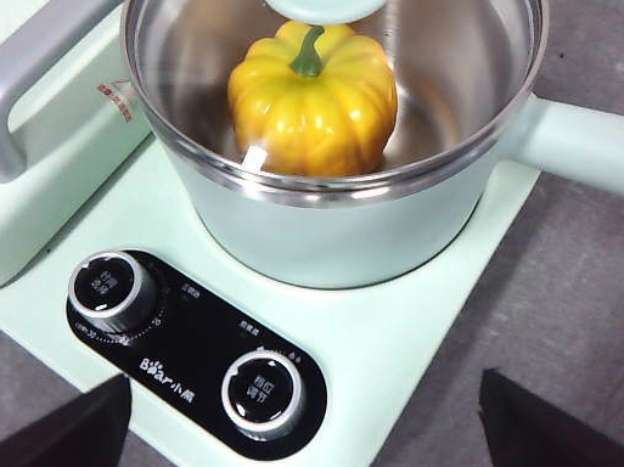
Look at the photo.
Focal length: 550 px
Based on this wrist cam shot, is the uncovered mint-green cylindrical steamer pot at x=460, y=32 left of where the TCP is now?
no

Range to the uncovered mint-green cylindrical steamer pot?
around 9.7 inches

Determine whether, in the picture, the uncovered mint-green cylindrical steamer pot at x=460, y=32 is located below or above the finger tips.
above

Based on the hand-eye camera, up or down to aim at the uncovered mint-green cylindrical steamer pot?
up

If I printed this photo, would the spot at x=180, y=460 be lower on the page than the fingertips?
yes

